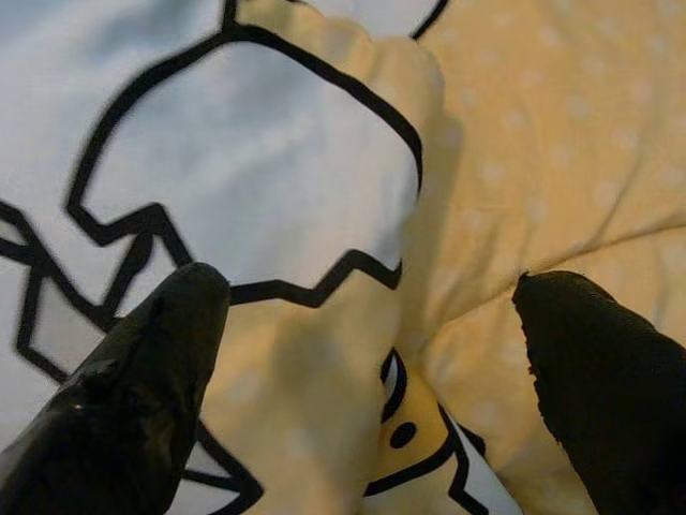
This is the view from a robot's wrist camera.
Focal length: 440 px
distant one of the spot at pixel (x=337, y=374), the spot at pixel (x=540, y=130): the spot at pixel (x=540, y=130)
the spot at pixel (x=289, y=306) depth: 0.144 metres
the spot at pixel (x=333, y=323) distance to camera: 0.150 metres
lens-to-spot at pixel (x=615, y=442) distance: 0.068 metres
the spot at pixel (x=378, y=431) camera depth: 0.176 metres
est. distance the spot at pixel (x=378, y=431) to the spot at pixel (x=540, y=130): 0.156 metres
